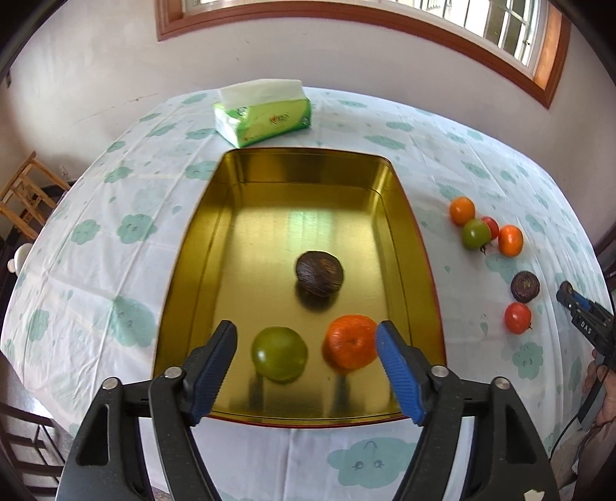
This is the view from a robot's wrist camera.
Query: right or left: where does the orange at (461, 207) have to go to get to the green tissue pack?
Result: Left.
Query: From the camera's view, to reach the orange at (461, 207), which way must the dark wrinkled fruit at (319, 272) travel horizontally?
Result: Right.
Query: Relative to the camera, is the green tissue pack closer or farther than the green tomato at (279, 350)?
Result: Farther.
